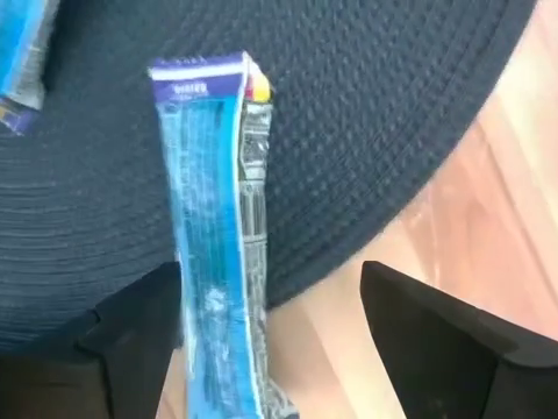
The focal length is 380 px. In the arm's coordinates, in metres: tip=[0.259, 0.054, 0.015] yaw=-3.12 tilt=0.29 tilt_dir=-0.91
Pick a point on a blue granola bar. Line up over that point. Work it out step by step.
Blue granola bar: pixel (209, 238)
Going straight down, the gripper lands at: (278, 252)
Gap right in the image ≈ -0.020 m
Gap up in the image ≈ 0.009 m
Image right, in the arm's axes = (cos(yaw), sin(yaw)) = (cos(-3.12), sin(-3.12)) = (-1.000, -0.022)
Image up, in the arm's axes = (-sin(yaw), cos(yaw)) = (0.022, -1.000)
Move = gap right * image right + gap up * image up = -0.020 * (-1.000, -0.022) + 0.009 * (0.022, -1.000) = (0.020, -0.009) m
Target = tip + move = (0.259, 0.054) + (0.020, -0.009) = (0.279, 0.045) m
Length of the move = sqrt(0.020^2 + (-0.009)^2) = 0.022 m
Already lined up (within 0.02 m)? 0.022 >= 0.02, so no
